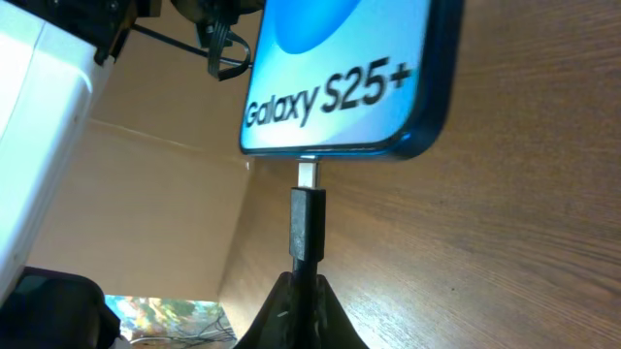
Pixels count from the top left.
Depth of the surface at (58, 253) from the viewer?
About 73.7 cm.
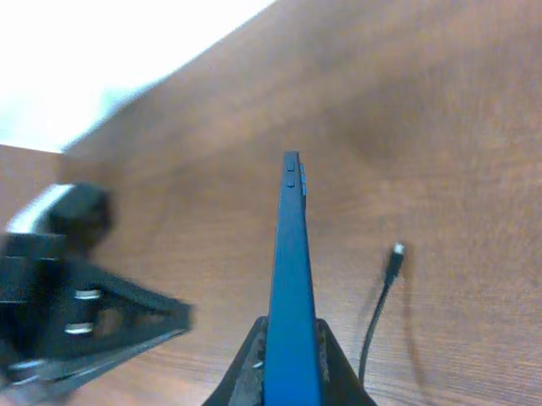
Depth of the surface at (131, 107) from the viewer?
About 66.7 cm.
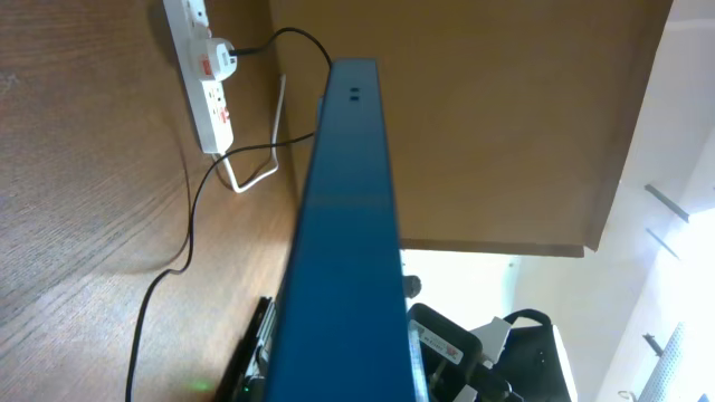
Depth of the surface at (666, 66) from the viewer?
About 200.8 cm.
